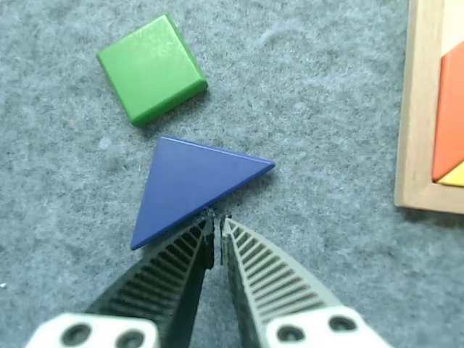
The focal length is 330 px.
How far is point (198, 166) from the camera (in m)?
0.128
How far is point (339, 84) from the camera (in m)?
0.135
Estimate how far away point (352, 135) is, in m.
0.133
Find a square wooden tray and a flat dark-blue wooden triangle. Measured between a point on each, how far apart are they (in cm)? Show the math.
Square wooden tray: pixel (418, 109), depth ≈ 12.3 cm
Flat dark-blue wooden triangle: pixel (190, 185), depth ≈ 12.7 cm
Gap in the image plane ≈ 9.1 cm
Depth gap = 12.7 − 12.3 = 0.4 cm
Distance = √(gap in the image plane² + depth gap²) = √(9.1² + 0.4²) = 9.1 cm
